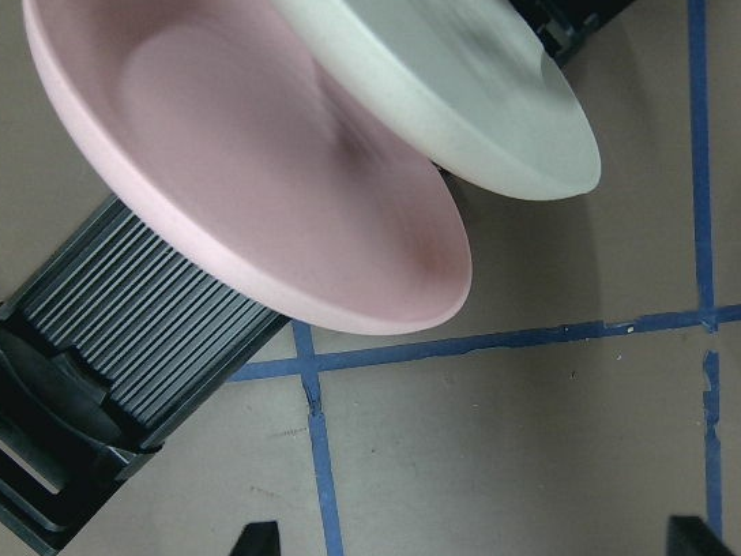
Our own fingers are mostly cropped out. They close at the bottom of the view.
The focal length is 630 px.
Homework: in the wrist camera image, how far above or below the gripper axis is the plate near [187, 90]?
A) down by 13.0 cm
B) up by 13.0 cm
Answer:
B
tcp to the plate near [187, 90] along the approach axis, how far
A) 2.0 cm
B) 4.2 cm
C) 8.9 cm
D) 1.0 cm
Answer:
C
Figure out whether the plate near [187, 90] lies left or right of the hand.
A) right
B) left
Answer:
B
